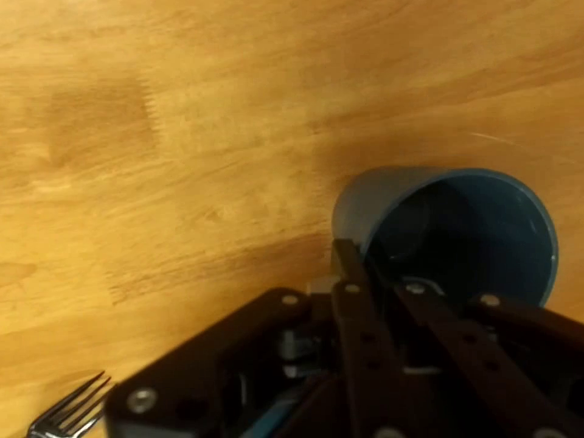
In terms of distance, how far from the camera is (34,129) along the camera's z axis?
0.225 meters

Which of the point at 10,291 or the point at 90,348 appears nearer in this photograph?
the point at 10,291

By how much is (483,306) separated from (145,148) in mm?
186

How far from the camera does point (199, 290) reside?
10.68 inches

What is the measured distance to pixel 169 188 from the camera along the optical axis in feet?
0.812

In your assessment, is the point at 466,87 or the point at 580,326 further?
the point at 466,87

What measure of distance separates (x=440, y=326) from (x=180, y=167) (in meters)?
0.179

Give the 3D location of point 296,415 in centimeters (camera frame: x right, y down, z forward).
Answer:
(0.1, 3.8, 8.5)

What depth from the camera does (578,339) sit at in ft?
0.347

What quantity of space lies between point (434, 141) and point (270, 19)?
0.384 ft

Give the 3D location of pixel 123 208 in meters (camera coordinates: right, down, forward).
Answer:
(-0.094, -0.006, 0.246)

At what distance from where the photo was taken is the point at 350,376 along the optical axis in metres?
0.085

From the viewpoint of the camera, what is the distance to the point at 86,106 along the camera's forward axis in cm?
22.6

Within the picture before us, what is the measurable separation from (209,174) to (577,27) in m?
0.224

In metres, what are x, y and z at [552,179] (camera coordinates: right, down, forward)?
(0.165, -0.025, 0.291)

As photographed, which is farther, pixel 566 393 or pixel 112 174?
pixel 112 174

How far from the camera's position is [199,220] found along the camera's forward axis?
0.257 metres

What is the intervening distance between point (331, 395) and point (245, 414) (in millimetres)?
27

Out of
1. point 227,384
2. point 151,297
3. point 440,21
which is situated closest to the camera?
point 227,384

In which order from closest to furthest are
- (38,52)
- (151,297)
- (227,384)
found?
(227,384) → (38,52) → (151,297)

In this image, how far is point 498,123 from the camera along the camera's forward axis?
0.890 ft

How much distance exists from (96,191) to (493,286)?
204 mm

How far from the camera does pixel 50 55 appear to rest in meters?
0.216
